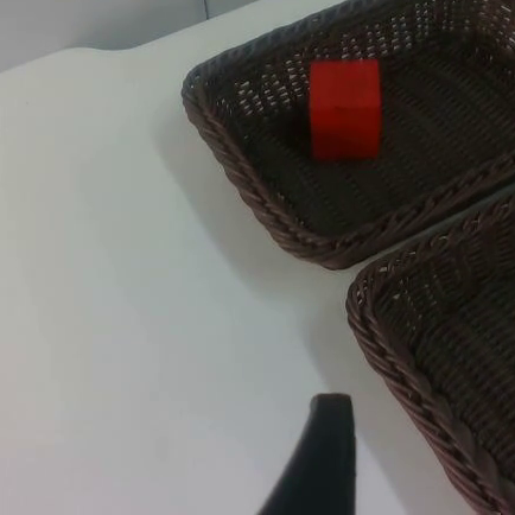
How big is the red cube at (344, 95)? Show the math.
True span: about 6.8 cm
Endpoints: (344, 61), (346, 158)
Apparent span = sqrt((346 - 344)^2 + (158 - 61)^2) = 97 px
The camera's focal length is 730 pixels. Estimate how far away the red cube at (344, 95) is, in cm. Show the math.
Distance from the camera = focal length * true span / apparent span = 730 * 6.8 / 97 = 51.2 cm
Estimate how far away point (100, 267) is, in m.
0.509
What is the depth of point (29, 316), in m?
0.489
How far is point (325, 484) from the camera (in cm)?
8.8
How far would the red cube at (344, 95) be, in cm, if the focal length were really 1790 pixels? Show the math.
Distance from the camera = focal length * true span / apparent span = 1790 * 6.8 / 97 = 125.5 cm
